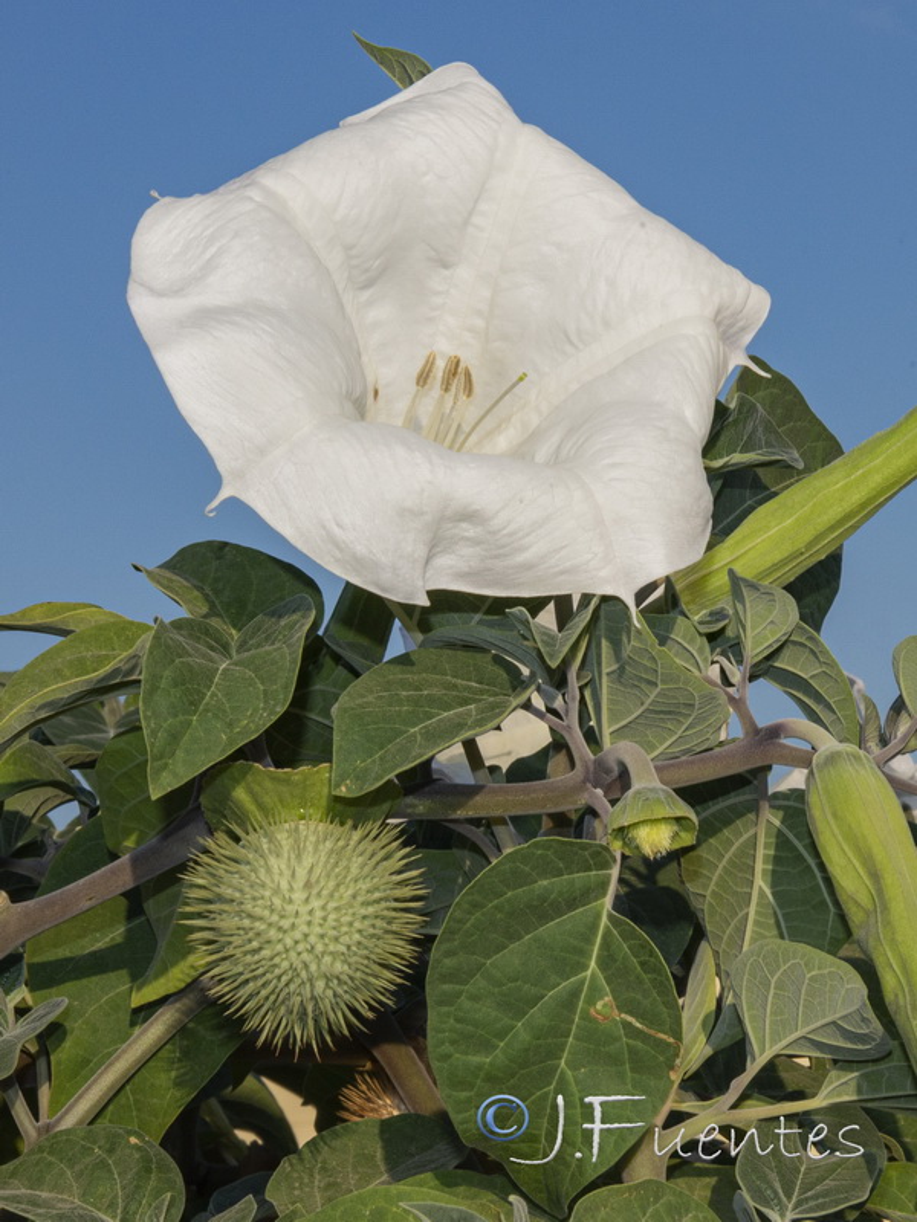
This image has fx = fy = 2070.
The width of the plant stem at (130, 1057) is 6 millimeters.
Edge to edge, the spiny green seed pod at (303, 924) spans 44 millimeters.
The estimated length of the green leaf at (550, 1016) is 70 millimeters.
